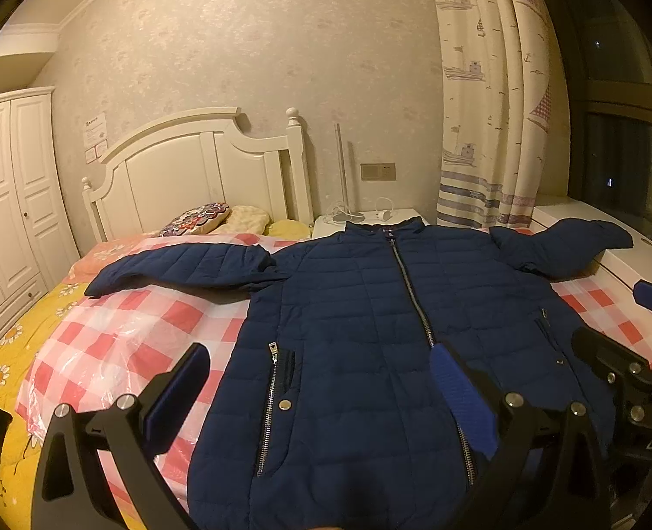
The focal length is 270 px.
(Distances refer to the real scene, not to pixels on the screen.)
Prompt: What's the distance between the spot at pixel [167, 377] and the spot at pixel [365, 170]?
Response: ~1337 mm

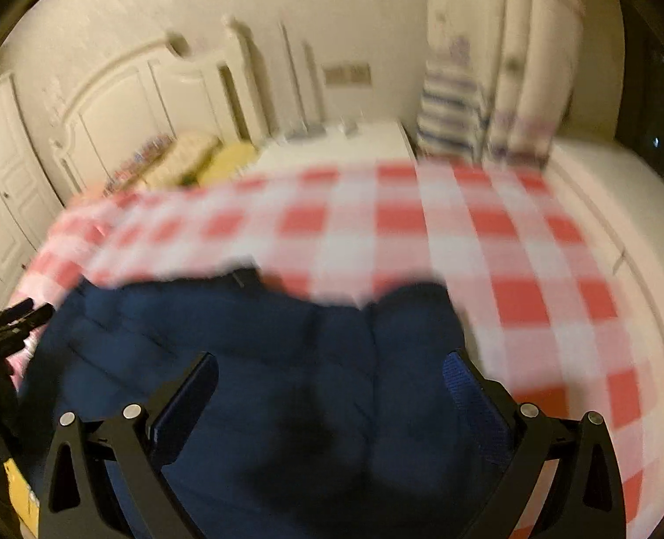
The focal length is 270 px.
Prompt: What's the distance between the spot at pixel [494, 319] and the spot at pixel [173, 255]?
Response: ~384 mm

